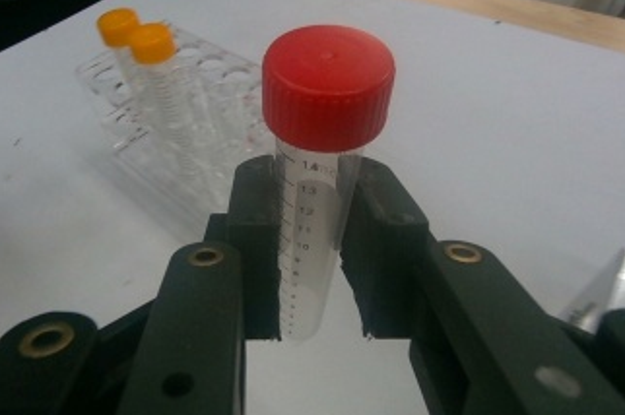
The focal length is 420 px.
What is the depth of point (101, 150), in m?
0.33
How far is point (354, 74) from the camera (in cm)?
6.4
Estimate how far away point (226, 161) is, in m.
0.21
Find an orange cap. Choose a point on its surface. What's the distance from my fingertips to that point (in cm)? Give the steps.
Where the fingertips would meet: pixel (312, 228), depth ~ 11.2 cm
Orange cap: pixel (117, 22), depth ~ 20.7 cm
Forward = object depth - fingertip depth = 20.7 - 11.2 = 9.5 cm
Right of the fingertips ~ -8.8 cm
Down from the fingertips ~ -9.5 cm
Total distance = sqrt(forward**2 + right**2 + down**2) = sqrt(9.5**2 + (-8.8)**2 + (-9.5)**2) = 16.1 cm
